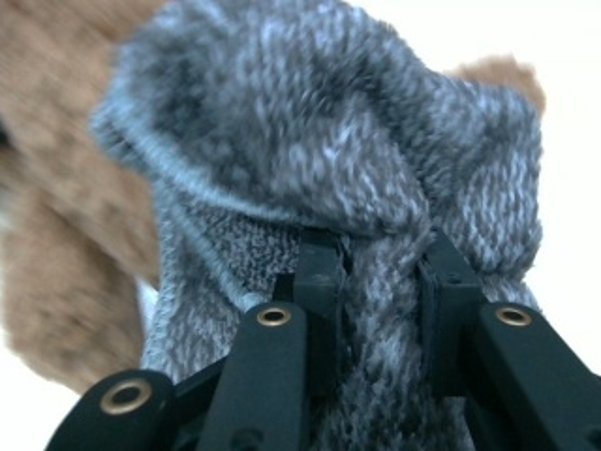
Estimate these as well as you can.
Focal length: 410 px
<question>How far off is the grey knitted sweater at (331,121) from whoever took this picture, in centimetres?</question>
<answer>8.8 cm</answer>
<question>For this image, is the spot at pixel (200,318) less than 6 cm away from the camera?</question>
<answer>no</answer>
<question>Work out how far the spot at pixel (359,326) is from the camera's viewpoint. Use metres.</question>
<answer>0.084 m</answer>
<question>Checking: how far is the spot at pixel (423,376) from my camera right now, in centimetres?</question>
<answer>8.2 cm</answer>
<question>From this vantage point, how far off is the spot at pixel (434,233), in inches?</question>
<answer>3.7 in</answer>
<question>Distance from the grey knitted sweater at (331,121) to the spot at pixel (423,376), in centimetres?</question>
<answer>5.7 cm</answer>
